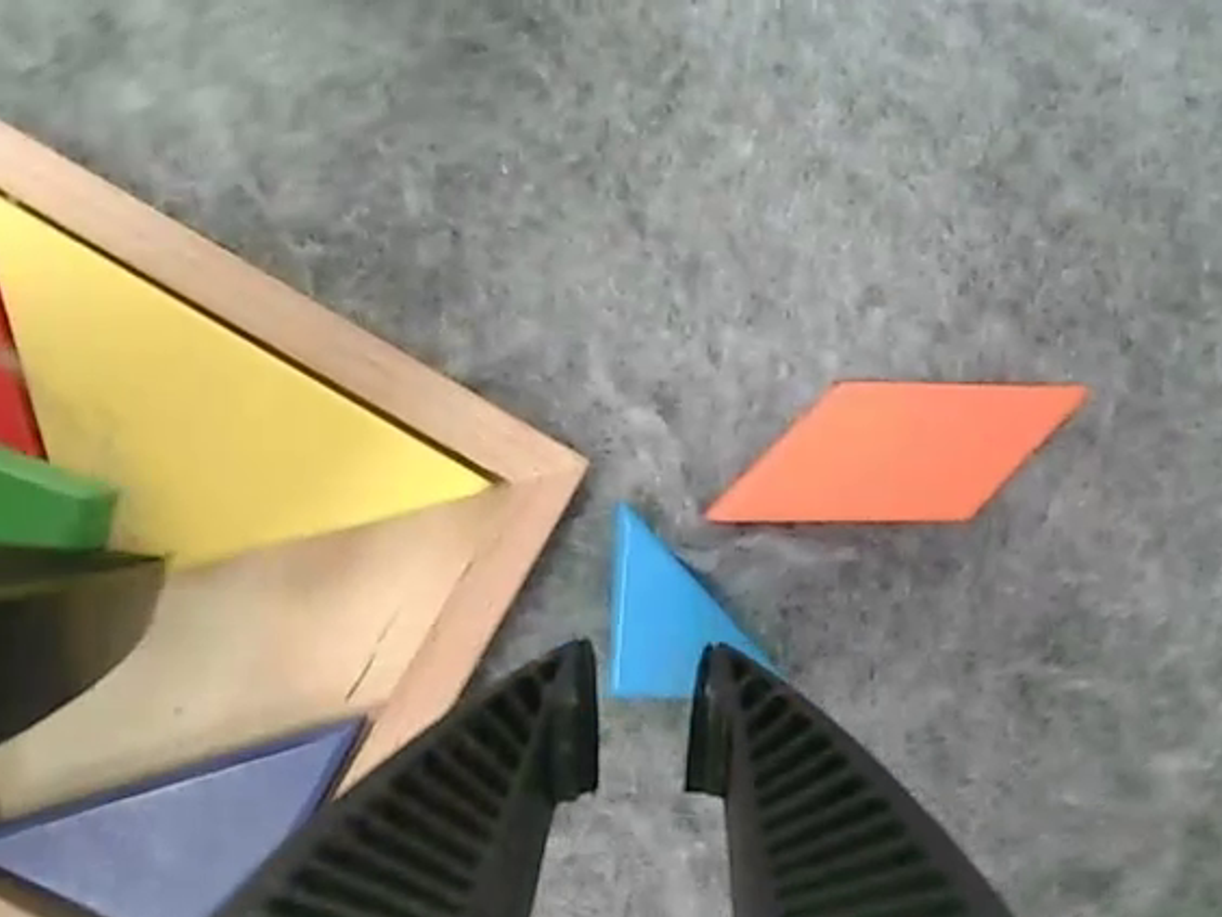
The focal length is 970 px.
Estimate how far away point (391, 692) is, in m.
0.173
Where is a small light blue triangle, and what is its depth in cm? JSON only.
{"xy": [666, 618], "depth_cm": 17.3}
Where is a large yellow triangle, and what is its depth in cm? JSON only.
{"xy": [228, 454], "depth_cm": 16.4}
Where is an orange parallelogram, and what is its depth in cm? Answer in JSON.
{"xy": [882, 454], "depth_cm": 17.7}
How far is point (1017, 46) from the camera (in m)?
0.191
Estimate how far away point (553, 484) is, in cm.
17.0
